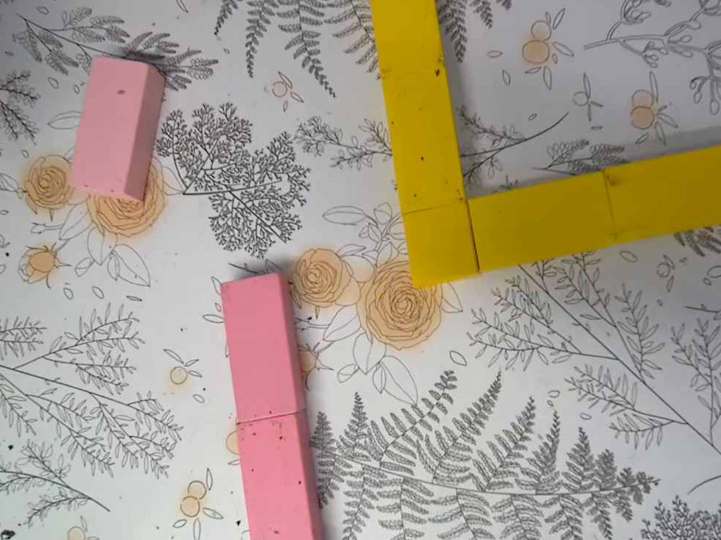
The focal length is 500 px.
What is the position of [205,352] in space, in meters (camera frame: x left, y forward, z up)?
(0.075, 0.249, -0.039)

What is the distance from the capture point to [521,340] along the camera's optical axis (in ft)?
0.735

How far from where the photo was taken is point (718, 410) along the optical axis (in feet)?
0.673

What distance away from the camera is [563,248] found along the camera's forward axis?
21.3cm

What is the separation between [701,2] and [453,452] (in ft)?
0.757

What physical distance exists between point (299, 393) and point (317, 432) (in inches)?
0.83

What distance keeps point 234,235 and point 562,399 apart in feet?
0.571

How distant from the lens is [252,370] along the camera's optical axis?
228 mm

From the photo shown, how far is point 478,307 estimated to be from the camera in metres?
0.230

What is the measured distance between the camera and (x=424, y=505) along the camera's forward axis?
220mm

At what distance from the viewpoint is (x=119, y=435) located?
0.819 ft

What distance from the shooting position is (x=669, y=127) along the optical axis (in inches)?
8.96

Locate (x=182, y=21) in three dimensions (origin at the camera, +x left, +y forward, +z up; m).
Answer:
(0.090, 0.277, 0.117)

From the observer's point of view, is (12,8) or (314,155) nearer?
(314,155)

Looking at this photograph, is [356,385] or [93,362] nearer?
[356,385]

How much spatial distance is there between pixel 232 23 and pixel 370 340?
16.7 cm

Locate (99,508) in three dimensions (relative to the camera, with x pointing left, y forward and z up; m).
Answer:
(0.127, 0.246, -0.110)

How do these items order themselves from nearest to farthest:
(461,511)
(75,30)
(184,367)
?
1. (461,511)
2. (184,367)
3. (75,30)

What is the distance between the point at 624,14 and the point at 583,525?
0.225 metres

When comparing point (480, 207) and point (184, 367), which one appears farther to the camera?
point (184, 367)

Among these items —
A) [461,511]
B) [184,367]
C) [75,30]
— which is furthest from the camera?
[75,30]

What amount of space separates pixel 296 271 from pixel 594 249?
14.0 cm

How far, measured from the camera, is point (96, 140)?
258 mm
